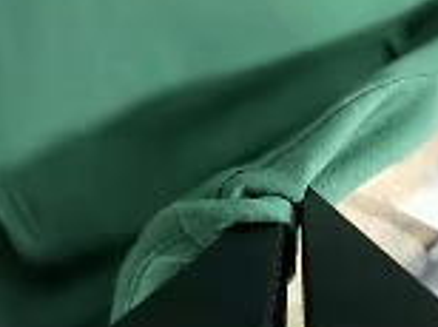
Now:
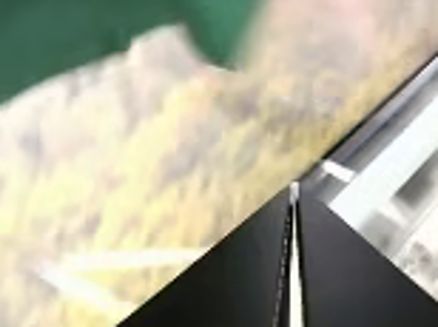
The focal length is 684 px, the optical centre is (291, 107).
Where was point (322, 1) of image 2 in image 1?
out of view
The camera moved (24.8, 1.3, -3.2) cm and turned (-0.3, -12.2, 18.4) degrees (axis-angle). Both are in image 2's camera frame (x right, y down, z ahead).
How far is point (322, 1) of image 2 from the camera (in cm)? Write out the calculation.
In image 1: out of view, so can't triangulate
Depth: about 59.1 cm
